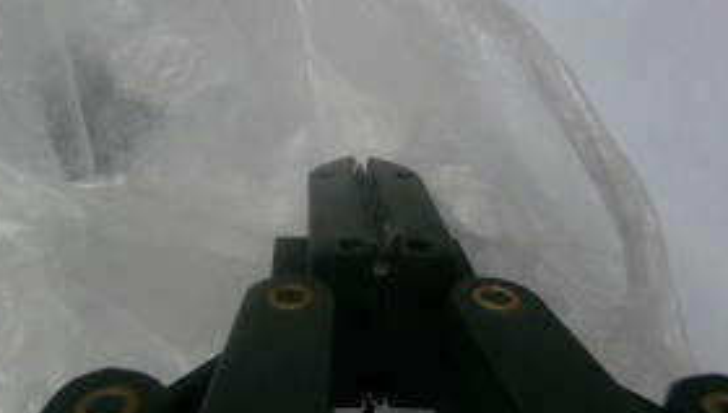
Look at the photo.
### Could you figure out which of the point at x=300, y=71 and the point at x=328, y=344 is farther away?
I think the point at x=300, y=71.

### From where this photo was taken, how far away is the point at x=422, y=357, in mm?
About 79mm.

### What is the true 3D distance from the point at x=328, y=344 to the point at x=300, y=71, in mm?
~102mm

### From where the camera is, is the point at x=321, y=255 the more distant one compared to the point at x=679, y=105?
No.

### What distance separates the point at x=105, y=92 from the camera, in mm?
Looks like 147mm.

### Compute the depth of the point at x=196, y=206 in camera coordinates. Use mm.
It's about 126mm away.

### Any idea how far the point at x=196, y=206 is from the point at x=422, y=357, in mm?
Straight line: 68mm.

